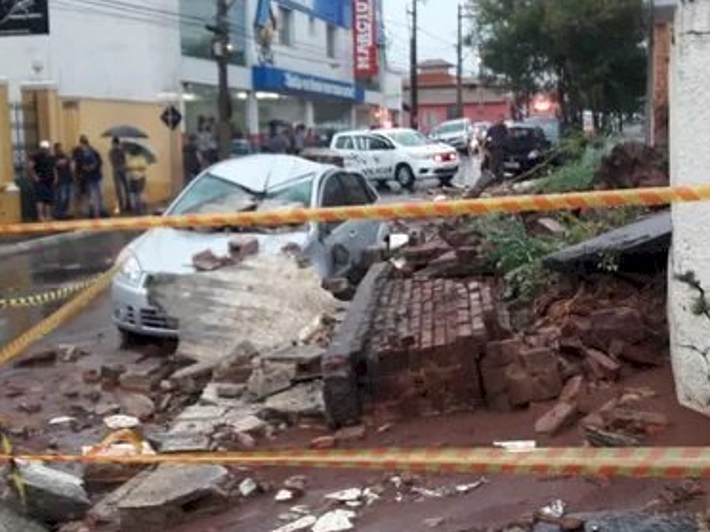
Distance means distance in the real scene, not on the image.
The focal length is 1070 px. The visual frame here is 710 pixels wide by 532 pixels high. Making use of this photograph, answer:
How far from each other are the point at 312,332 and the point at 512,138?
21051 millimetres

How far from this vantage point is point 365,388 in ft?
19.5

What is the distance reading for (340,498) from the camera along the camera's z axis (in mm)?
4812

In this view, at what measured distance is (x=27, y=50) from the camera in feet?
114

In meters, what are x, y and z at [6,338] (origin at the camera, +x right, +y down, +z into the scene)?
(-3.29, 0.69, 10.24)

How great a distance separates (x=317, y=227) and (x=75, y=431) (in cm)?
343

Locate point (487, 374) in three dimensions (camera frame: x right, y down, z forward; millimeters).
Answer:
(702, 575, 5676)

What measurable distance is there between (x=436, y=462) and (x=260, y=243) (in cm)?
625

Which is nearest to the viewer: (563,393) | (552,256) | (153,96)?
(563,393)

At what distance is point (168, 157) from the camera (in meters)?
31.9

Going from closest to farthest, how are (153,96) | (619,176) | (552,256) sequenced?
(552,256), (619,176), (153,96)

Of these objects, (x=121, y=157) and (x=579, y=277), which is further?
(x=121, y=157)

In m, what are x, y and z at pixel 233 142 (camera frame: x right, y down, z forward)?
(-3.99, -4.09, 35.49)

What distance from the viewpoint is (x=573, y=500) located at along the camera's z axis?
4258mm

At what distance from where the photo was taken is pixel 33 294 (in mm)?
13436

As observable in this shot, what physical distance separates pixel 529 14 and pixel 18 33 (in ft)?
62.7

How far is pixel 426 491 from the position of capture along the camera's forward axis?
15.6ft

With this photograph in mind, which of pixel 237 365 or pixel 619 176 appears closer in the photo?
pixel 237 365

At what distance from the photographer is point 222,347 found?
27.0ft

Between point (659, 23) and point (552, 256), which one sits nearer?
point (552, 256)

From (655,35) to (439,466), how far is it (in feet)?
46.5

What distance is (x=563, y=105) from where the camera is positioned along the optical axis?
37.4 metres

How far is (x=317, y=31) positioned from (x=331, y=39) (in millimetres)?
2533
